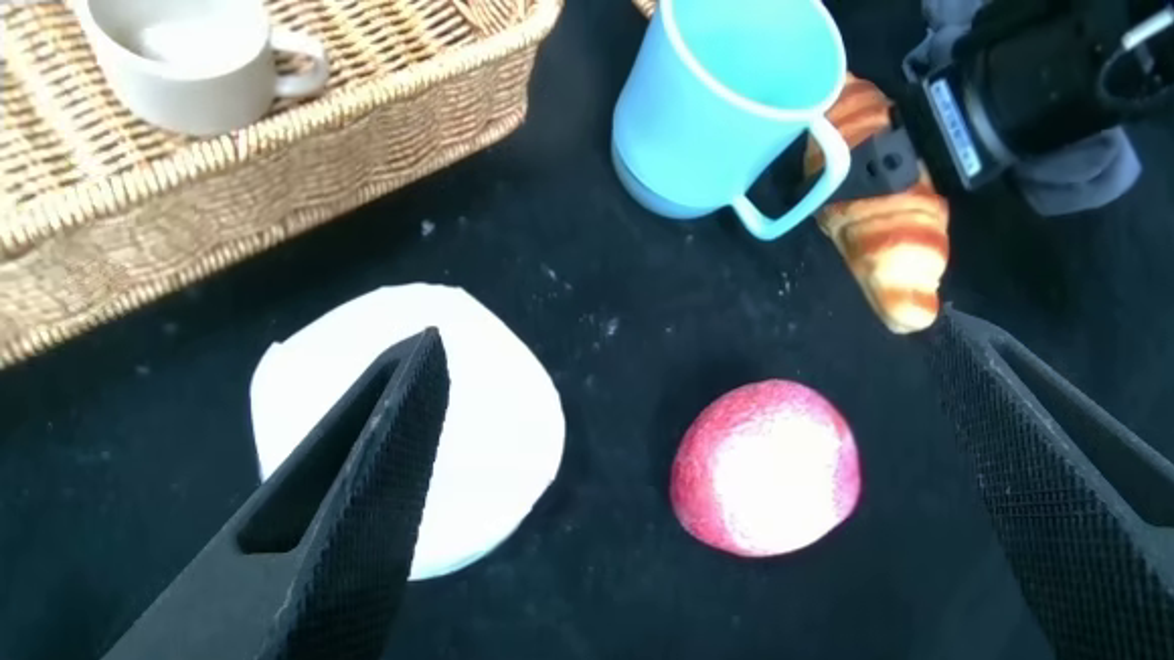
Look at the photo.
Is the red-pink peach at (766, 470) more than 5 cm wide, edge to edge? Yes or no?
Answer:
yes
